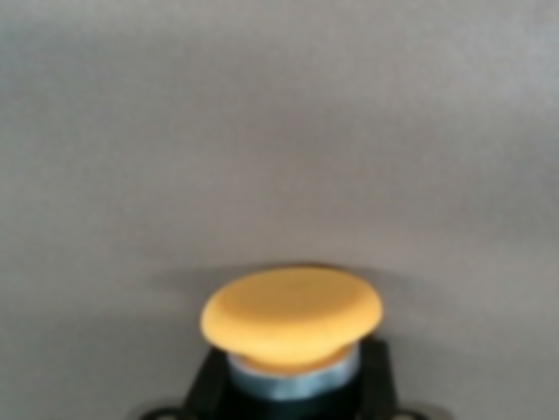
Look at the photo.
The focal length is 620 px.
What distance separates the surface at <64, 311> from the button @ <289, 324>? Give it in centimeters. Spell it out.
six centimetres
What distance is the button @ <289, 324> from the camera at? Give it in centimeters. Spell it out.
thirteen centimetres
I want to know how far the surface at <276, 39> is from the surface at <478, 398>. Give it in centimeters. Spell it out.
ten centimetres
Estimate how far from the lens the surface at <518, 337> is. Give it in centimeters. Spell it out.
fifteen centimetres
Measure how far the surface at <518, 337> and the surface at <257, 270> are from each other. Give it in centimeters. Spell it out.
seven centimetres
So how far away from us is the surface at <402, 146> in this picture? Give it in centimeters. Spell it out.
fifteen centimetres
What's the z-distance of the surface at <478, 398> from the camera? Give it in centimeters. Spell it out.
sixteen centimetres
